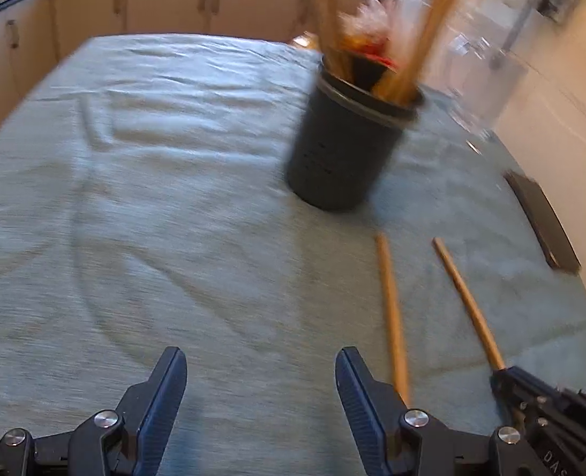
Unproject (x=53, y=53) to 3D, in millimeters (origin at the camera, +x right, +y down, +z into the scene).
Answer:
(-1063, -896, 1041)

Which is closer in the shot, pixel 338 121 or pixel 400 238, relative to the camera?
pixel 338 121

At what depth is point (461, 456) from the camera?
0.06 metres

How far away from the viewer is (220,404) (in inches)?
5.73

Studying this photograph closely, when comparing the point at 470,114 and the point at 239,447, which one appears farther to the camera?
the point at 470,114

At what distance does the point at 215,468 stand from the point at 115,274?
122 mm

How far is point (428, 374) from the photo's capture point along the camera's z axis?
18.5cm

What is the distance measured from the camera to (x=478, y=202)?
0.33 meters

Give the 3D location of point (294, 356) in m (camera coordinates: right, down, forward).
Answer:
(0.002, 0.064, 0.172)

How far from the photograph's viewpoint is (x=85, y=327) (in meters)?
0.15

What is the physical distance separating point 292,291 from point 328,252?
0.137ft

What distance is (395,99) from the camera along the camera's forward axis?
21.3 cm

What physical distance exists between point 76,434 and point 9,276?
0.16m

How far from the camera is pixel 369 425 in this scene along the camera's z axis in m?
0.08

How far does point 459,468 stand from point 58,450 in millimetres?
105

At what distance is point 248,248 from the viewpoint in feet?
0.69

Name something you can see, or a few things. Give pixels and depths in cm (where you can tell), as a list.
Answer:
- clear glass jug (485, 46)
- dark round utensil holder (344, 143): 20.3 cm

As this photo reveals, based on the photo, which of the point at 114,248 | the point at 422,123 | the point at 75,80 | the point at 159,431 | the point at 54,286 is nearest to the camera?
the point at 159,431
